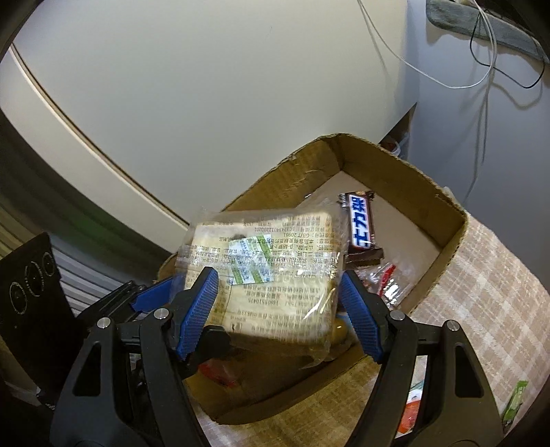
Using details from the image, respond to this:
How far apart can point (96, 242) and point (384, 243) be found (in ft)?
1.478

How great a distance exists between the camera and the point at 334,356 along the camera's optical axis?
147 mm

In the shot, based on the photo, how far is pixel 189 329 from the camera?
0.234 feet

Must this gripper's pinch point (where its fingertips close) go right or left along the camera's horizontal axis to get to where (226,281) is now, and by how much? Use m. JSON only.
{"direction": "left", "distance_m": 0.033}

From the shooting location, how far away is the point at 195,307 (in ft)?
0.264

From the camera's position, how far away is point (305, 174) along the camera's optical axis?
0.749 ft

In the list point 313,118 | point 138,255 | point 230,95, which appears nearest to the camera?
point 230,95

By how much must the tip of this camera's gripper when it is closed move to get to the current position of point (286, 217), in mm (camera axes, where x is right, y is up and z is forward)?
(6, 36, 7)

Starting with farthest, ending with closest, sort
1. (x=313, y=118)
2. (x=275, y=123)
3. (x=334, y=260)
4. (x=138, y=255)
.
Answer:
(x=138, y=255) → (x=313, y=118) → (x=275, y=123) → (x=334, y=260)

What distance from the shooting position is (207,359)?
0.089m

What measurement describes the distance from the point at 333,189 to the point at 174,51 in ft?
0.731

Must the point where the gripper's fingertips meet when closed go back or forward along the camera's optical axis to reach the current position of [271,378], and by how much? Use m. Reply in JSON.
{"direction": "forward", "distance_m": 0.028}

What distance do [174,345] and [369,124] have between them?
1.433 feet

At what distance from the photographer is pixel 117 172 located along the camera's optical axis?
158 mm

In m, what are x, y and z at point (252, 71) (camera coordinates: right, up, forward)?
(-0.025, 0.154, 0.183)

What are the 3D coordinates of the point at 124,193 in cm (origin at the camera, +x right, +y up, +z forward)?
(-14.9, 2.4, 16.9)

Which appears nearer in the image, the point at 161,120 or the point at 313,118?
the point at 161,120

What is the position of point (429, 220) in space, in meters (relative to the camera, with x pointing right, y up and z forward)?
(0.143, -0.003, 0.158)

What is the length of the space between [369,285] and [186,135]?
0.214 meters

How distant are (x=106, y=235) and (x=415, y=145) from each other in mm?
870

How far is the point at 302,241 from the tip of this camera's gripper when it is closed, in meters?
0.028

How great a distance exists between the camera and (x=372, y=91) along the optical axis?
1.014 ft

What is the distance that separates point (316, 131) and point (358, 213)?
0.161 metres

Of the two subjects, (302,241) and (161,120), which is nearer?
(302,241)

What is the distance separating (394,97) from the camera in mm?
360

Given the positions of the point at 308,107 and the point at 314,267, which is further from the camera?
the point at 308,107

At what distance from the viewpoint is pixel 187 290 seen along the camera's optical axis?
9.0cm
